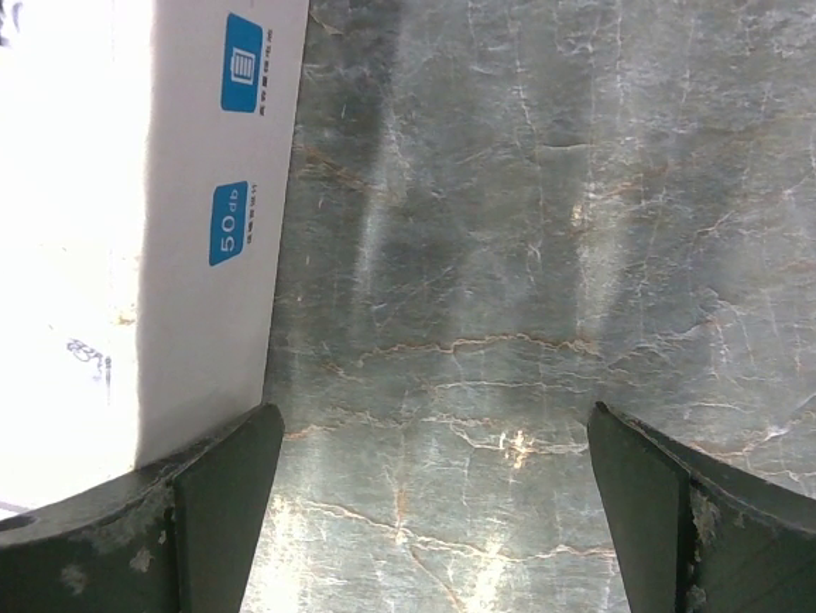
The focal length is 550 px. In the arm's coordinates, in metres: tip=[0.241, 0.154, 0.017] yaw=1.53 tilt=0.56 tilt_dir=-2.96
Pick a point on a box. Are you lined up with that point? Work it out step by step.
Box: pixel (143, 116)
Spot straight below the gripper: (437, 404)
Gap right in the image ≈ -0.040 m
Gap up in the image ≈ 0.073 m
Image right, in the arm's axes = (cos(yaw), sin(yaw)) = (cos(1.53), sin(1.53)) = (0.041, 0.999)
Image up, in the arm's axes = (-sin(yaw), cos(yaw)) = (-0.999, 0.041)
Move = gap right · image right + gap up · image up = -0.040 · (0.041, 0.999) + 0.073 · (-0.999, 0.041) = (-0.075, -0.037) m
New position = tip + move = (0.241, 0.154) + (-0.075, -0.037) = (0.166, 0.117) m
Length of the move = √((-0.075)² + (-0.037)²) = 0.084 m
Lined up (within 0.02 m)? 0.084 ≥ 0.02, so no
